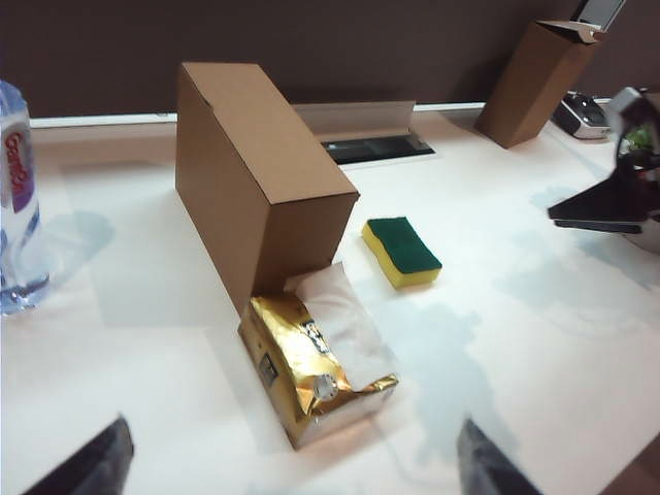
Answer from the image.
**Roughly how far is pixel 21,310 from the tissue pack seen at 310,366 in the actual scene in cm? A rough figure will do. Just the number.**
28

**Roughly how far is pixel 523,200 from pixel 456,325 in the actual scene in cm? A rough figure will do. Just the number.**
40

**Roughly how far is pixel 173,197 from pixel 291,318 in the actual scene in cm? A rough figure will do. Just the number.**
27

**Roughly how far is pixel 59,164 from pixel 52,51 in the actual scene in cm? A rough figure will do. Just the number.**
13

**Is pixel 52,51 nearer than 90 cm to the camera or not?**
Yep

**i need the depth for the tissue pack seen at 310,366
Answer in cm. A rough figure will do. Just the number.**
41

**is pixel 173,197 nearer to camera compared to pixel 523,200**
Yep

**distance from camera to pixel 456,325 in cm? A rough figure will do. Just the number.**
59

